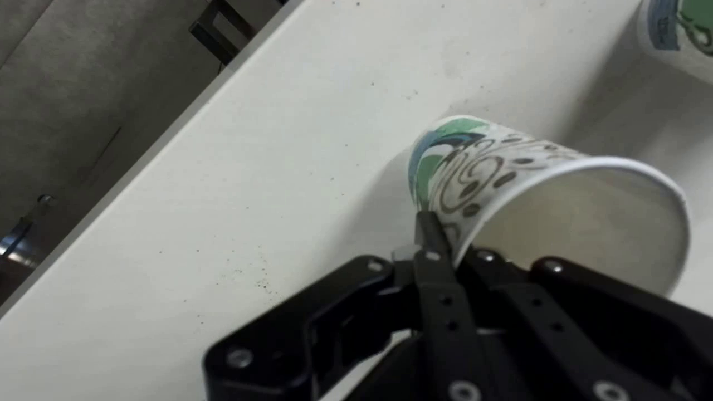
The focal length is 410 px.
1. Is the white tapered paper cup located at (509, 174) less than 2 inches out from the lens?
no
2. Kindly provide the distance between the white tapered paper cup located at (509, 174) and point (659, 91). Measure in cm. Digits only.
21.6
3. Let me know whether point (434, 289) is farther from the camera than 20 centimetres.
no
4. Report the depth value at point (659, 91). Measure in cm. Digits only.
27.5
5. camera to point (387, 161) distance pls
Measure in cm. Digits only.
25.5
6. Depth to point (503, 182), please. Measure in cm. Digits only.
13.4
